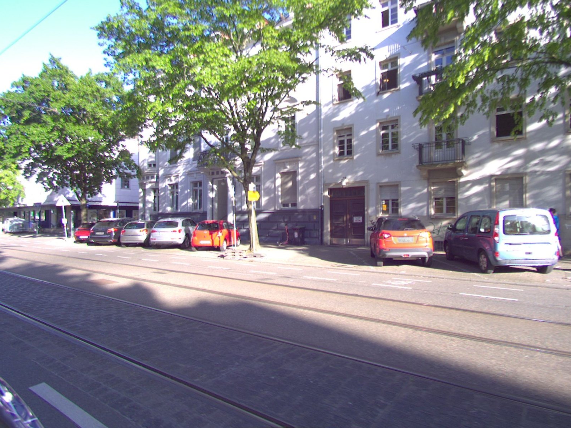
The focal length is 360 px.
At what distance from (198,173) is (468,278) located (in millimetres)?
20373

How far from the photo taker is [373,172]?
1806 centimetres

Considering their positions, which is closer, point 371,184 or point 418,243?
point 418,243

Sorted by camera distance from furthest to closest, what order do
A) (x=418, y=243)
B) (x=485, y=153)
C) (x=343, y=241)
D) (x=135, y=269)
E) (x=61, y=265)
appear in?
(x=343, y=241), (x=485, y=153), (x=61, y=265), (x=135, y=269), (x=418, y=243)

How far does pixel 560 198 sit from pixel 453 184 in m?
3.81

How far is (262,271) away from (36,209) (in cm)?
3570

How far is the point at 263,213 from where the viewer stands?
73.1ft

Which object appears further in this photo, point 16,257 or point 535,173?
point 16,257

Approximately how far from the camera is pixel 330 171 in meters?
19.6

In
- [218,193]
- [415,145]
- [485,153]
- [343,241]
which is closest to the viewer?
[485,153]

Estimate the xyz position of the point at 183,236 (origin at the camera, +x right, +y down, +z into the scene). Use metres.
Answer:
(-5.46, 1.17, 18.97)

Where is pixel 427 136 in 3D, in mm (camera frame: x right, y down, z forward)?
(6560, -3473, 16475)

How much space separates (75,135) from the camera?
2108cm

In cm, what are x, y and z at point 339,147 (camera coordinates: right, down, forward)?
(294, -353, 1944)

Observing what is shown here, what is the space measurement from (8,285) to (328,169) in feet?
48.9

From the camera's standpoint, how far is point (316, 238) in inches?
785

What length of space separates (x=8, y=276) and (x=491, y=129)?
706 inches

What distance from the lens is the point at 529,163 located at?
1409 cm

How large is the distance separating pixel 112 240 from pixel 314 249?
40.2ft

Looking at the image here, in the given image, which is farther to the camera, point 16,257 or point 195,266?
point 16,257

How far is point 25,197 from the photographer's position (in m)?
39.8

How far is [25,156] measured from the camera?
68.8ft

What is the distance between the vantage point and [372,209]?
18.1 meters
